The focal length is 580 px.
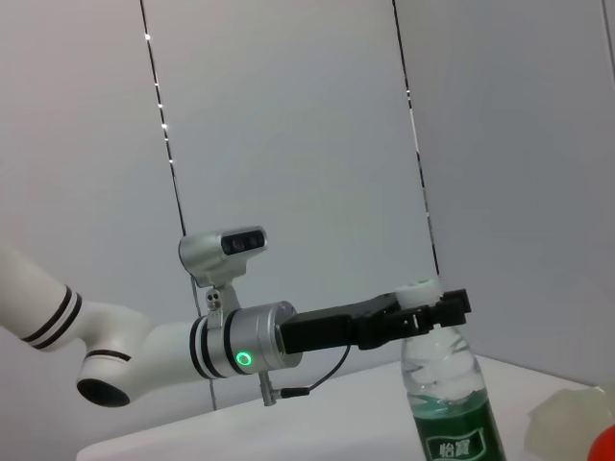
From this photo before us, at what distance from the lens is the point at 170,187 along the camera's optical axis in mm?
868

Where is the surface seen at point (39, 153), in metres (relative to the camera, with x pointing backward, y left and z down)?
(-0.808, 0.377, -0.109)

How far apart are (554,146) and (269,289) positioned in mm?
462

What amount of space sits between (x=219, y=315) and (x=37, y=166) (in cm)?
43.2

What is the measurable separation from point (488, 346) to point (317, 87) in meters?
0.491

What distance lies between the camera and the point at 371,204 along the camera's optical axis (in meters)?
0.974

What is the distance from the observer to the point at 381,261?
982mm

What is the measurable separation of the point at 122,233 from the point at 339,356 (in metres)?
0.394

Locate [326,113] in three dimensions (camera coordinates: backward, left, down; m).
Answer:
(-0.946, -0.020, -0.192)

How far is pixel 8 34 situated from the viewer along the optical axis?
79.5 cm

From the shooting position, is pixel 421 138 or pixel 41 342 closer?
pixel 41 342

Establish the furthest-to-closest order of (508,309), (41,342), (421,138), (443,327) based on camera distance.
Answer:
(421,138) → (508,309) → (41,342) → (443,327)

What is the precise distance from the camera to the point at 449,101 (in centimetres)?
89.1

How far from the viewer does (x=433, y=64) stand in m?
0.911

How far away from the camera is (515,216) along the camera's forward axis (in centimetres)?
79.5

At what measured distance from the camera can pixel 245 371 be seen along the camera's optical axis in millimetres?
531
